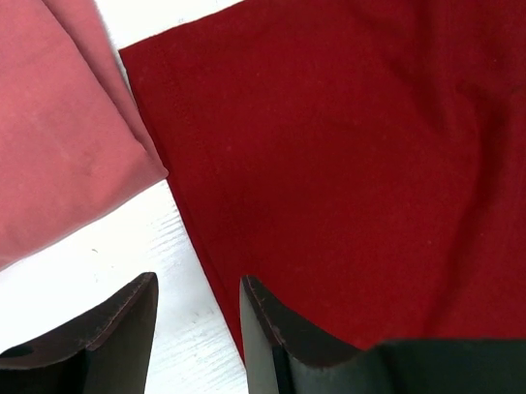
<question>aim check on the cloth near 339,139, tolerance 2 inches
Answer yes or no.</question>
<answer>no</answer>
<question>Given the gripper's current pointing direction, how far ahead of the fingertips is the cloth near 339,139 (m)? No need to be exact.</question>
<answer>about 0.11 meters</answer>
